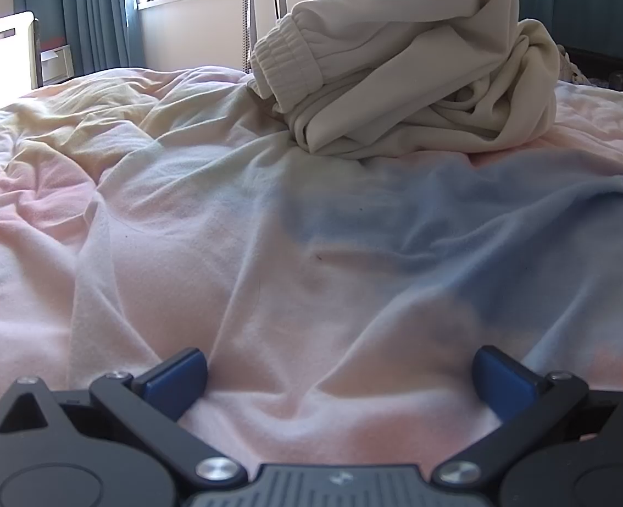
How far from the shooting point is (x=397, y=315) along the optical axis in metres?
0.146

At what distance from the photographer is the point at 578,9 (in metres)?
1.189

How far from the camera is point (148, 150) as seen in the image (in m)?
0.282

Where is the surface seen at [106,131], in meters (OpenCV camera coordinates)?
(-0.192, -0.113, 0.336)

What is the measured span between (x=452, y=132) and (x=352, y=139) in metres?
0.076

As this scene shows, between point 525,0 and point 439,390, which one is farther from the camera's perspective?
point 525,0

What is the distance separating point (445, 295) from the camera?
0.155m

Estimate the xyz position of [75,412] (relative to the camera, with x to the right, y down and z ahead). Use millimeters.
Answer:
(-52, 35, 75)

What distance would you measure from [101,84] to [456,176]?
1.388ft

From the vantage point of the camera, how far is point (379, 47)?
0.898 ft

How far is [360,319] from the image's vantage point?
0.494 ft

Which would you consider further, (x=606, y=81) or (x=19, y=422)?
(x=606, y=81)

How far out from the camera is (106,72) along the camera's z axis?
0.472 metres

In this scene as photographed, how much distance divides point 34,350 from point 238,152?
185mm

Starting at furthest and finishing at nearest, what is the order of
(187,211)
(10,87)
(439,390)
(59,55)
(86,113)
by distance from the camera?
(59,55) > (10,87) > (86,113) > (187,211) > (439,390)

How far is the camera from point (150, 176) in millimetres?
255

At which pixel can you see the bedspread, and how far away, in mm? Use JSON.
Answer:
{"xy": [294, 241], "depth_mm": 199}

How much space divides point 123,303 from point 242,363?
2.32 inches
